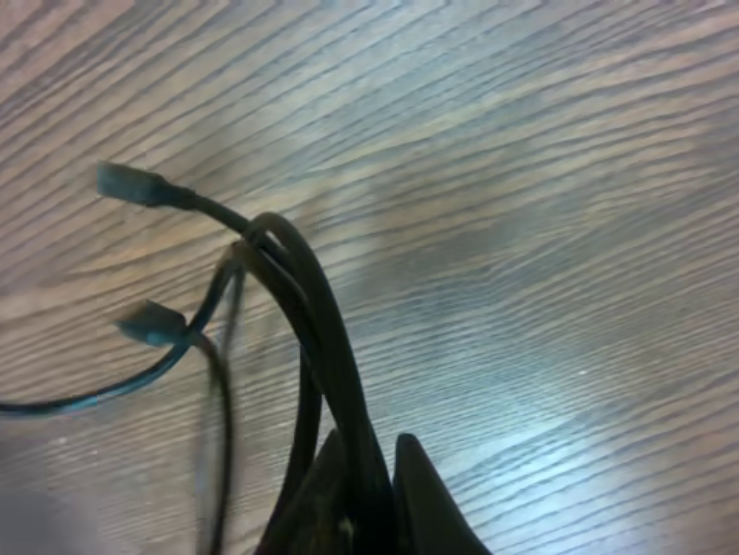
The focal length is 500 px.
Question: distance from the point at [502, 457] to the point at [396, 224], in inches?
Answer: 5.4 in.

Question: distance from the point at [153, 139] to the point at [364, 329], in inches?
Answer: 5.4 in.

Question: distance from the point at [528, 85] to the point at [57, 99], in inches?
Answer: 8.6 in.

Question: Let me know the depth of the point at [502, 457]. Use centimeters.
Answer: 26.3 cm.

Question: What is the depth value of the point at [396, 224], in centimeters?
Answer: 23.8 cm.

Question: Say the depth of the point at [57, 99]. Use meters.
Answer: 0.241 m.

